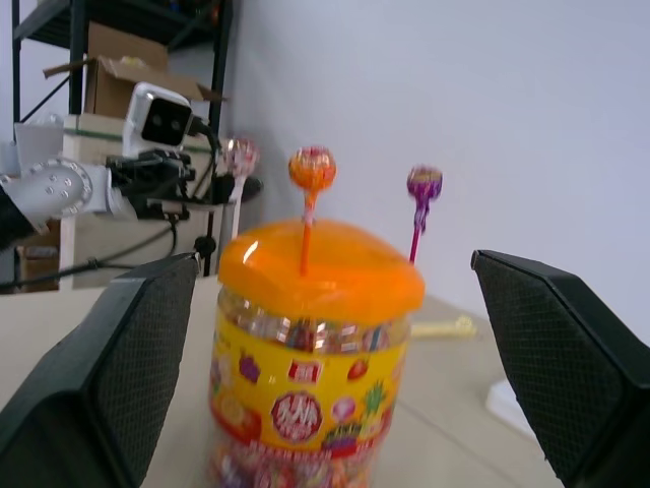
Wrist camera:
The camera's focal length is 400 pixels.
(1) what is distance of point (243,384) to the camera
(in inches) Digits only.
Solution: 8.4
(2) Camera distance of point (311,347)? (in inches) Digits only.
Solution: 7.9
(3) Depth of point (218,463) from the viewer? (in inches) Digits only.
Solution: 9.5
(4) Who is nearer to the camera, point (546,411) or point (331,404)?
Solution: point (546,411)
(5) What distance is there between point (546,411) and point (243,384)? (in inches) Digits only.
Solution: 6.7
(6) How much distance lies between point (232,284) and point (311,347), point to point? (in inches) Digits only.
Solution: 2.2
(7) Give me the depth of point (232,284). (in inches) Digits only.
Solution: 8.6
